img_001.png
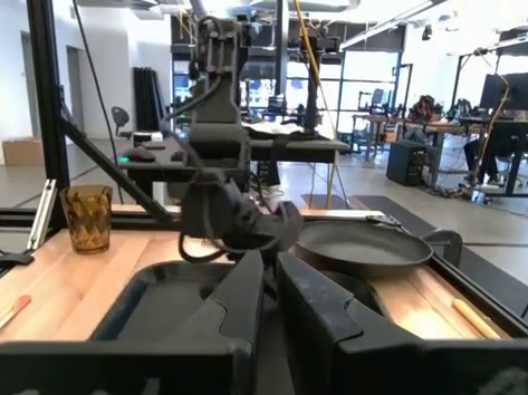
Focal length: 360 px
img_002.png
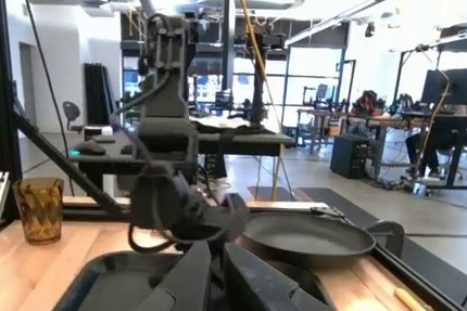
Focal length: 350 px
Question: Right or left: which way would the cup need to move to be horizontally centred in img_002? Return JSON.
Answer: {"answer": "right"}

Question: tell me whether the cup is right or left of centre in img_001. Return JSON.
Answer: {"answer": "left"}

